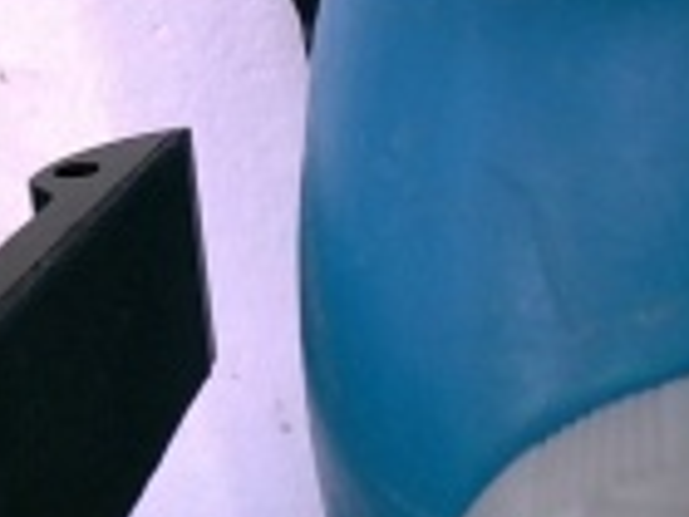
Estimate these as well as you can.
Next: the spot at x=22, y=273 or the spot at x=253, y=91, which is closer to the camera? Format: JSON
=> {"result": "spot at x=22, y=273"}
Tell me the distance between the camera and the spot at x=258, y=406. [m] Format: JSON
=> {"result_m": 0.312}
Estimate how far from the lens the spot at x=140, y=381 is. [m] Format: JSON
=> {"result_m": 0.100}
